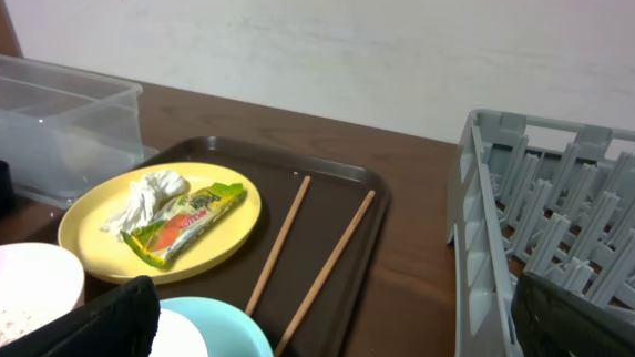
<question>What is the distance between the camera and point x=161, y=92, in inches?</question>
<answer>Roughly 28.2 in.</answer>
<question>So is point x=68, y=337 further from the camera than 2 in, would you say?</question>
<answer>Yes.</answer>
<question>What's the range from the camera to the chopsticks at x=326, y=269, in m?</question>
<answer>Roughly 0.324 m.</answer>
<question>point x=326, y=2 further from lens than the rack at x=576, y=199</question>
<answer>Yes.</answer>
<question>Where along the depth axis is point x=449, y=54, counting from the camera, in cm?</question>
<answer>Roughly 52.4 cm.</answer>
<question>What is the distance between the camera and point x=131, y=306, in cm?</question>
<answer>Roughly 8.6 cm.</answer>
